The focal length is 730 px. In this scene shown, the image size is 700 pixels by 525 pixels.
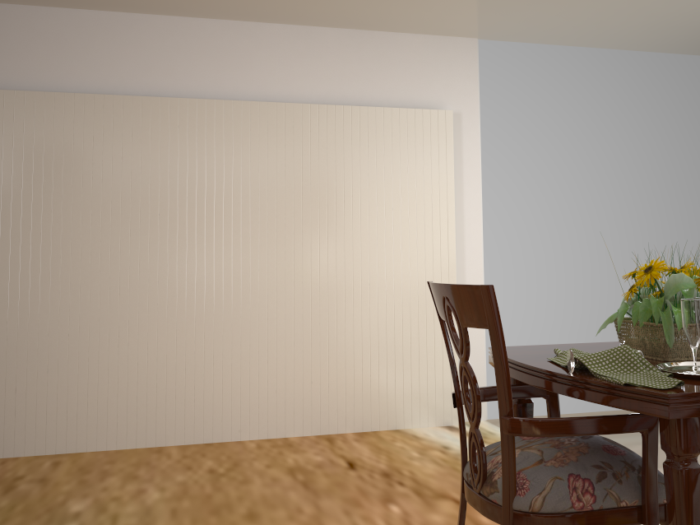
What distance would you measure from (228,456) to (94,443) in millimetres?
758

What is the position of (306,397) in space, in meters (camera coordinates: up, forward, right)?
(-0.78, 4.31, -0.25)

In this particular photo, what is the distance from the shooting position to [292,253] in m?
4.29

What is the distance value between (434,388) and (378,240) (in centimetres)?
96

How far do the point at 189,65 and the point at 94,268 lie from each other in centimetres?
129

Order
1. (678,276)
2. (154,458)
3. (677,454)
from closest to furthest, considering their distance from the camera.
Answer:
1. (677,454)
2. (678,276)
3. (154,458)

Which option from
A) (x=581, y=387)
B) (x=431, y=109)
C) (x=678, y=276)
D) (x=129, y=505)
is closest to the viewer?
(x=581, y=387)

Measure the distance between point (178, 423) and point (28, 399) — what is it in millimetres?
791

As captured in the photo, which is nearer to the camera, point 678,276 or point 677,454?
point 677,454

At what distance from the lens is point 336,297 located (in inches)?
171

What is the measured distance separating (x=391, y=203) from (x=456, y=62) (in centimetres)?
104

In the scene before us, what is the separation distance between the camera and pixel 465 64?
462 centimetres

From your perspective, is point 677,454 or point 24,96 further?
point 24,96

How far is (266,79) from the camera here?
14.2 ft

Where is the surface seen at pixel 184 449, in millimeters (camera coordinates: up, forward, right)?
(-1003, 4046, -889)

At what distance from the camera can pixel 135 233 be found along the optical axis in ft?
13.4

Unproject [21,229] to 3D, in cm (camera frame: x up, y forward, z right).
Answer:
(18, 395, -176)

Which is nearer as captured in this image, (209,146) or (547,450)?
(547,450)

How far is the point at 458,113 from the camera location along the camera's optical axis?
4608 mm

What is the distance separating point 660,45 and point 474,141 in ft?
4.95

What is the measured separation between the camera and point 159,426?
4.12 meters

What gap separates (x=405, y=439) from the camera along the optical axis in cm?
418

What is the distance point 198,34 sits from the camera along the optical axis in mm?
4233
